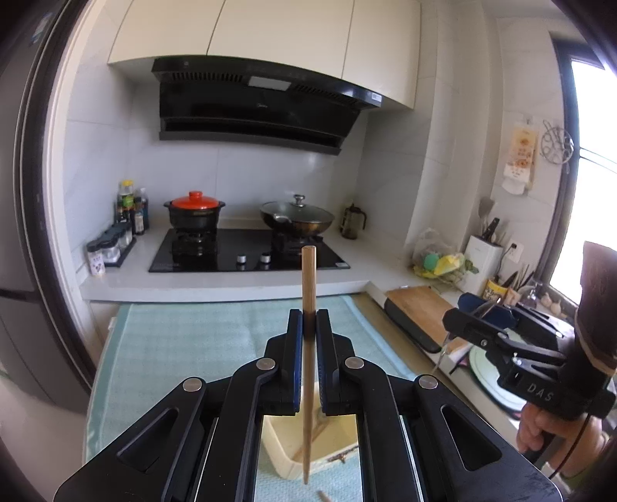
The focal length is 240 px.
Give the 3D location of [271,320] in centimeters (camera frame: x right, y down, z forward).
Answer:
(-10.2, 18.7, 66.9)

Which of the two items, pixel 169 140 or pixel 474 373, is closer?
pixel 474 373

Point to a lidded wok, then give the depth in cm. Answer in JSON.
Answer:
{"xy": [297, 220], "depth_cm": 86.8}

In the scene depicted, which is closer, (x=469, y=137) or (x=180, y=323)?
(x=180, y=323)

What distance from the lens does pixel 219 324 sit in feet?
1.984

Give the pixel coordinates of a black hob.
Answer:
(246, 251)

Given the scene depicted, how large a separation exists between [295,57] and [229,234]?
0.805 m

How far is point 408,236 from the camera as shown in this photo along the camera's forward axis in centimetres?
98.0

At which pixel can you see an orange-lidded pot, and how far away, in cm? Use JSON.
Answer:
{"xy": [194, 212], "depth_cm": 77.7}

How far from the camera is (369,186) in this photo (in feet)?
3.984

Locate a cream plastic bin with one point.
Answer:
(285, 451)

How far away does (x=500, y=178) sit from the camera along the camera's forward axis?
0.777 m

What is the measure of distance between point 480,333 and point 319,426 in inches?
15.03

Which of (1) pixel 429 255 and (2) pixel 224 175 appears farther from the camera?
(2) pixel 224 175

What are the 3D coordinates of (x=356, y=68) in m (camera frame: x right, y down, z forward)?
(0.195, -0.723, 0.701)

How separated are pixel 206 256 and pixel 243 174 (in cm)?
49.6

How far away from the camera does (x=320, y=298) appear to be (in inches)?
31.79

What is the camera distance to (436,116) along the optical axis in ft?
2.548

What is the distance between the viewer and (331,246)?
3.751 feet

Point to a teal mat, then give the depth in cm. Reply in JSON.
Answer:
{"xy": [193, 340], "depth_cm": 53.0}

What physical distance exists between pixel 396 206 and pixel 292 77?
71.5 cm

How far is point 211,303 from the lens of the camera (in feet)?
2.220

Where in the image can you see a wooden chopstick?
(308, 278)
